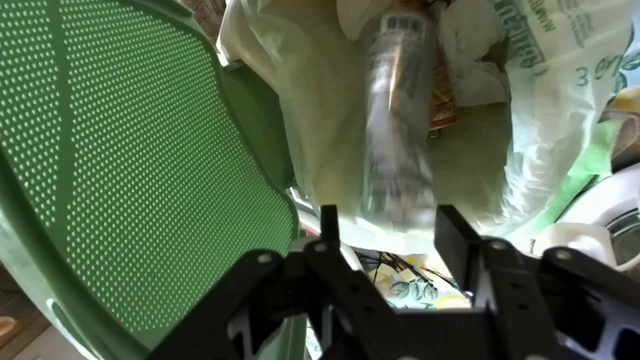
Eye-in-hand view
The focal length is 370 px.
> Which is closer to where the photo was taken from, point (264, 339) or point (454, 155)?
point (264, 339)
> Which is closer to where the photo was taken from, point (14, 49) or point (177, 297)?
point (14, 49)
> Which is closer to where the photo was taken from, point (598, 343) or point (5, 102)?
point (598, 343)
> What is the direct line distance between point (177, 297) and point (264, 339)? A rough figure will do.
approx. 10 centimeters
